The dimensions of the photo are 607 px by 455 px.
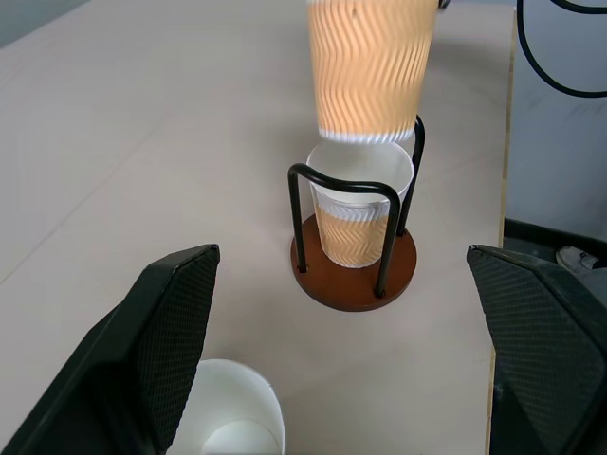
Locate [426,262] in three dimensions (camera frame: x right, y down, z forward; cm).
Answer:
(10.1, 2.7, 31.0)

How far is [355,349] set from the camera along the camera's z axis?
0.270m

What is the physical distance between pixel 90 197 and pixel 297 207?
26.1 centimetres

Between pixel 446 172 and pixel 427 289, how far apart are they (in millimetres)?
136

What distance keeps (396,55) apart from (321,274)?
0.580ft

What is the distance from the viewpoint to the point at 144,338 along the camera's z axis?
0.062m

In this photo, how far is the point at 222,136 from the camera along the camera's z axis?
0.433 meters

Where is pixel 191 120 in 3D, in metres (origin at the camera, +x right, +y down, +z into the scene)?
(-0.138, -0.133, 0.456)

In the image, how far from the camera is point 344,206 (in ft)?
0.792

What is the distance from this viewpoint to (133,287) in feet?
0.235

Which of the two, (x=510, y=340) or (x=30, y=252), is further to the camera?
(x=30, y=252)

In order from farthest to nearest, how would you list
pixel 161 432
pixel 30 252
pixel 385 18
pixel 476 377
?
pixel 30 252 → pixel 476 377 → pixel 385 18 → pixel 161 432

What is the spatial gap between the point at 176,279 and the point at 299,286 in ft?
0.770

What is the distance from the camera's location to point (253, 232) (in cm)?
34.1

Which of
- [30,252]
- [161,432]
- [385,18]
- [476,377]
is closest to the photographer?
[161,432]

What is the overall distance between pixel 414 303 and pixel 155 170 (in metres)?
0.301

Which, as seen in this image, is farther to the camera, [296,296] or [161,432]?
[296,296]

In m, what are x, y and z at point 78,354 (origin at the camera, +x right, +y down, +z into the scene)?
(-0.037, 0.021, 0.060)

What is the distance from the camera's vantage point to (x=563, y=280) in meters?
0.073

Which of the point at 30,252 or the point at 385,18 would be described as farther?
the point at 30,252

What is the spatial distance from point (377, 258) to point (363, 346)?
0.070 metres

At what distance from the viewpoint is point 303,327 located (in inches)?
11.16

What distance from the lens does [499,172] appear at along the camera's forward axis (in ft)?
1.198
